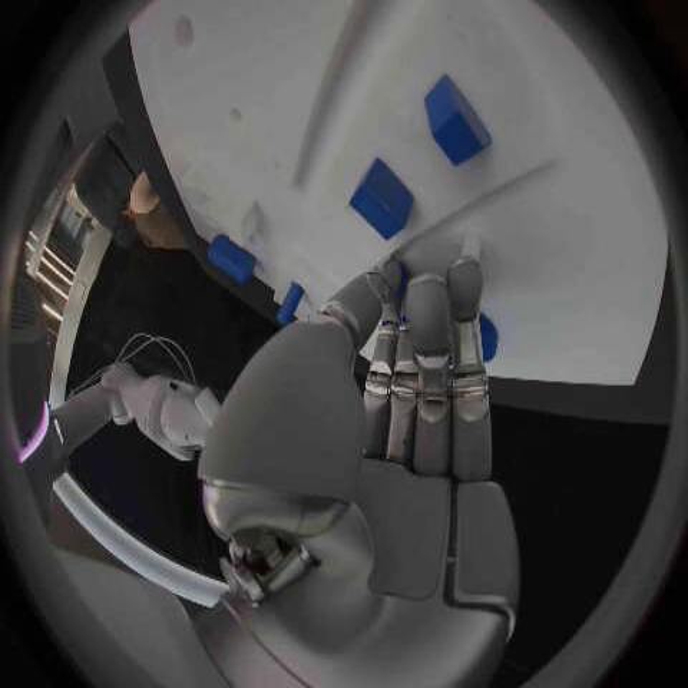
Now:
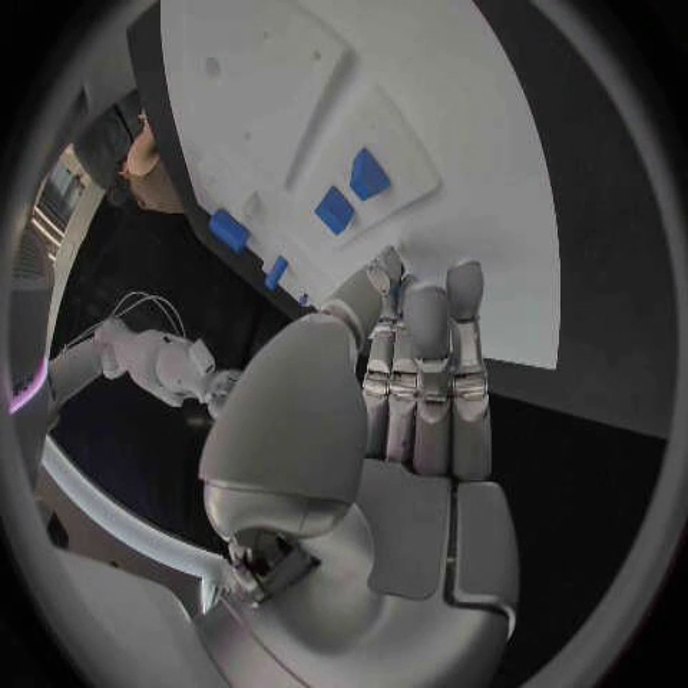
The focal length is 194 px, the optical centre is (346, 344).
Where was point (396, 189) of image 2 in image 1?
[495, 152]
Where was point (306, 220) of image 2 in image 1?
[330, 226]
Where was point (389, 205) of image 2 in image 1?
[477, 183]
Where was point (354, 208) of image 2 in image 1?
[413, 194]
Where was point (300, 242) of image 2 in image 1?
[319, 262]
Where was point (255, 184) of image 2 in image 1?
[254, 190]
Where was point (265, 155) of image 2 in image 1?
[264, 138]
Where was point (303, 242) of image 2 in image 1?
[323, 261]
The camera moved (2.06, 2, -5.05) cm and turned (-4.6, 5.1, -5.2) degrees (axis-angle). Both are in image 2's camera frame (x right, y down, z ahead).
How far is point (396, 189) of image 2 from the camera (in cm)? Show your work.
Match in image 1: (495, 152)
Lens distortion: too large to triangulate
Depth: about 9.0 cm
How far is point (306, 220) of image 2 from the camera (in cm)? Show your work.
Match in image 1: (330, 226)
Lens distortion: too large to triangulate
Depth: about 16.1 cm
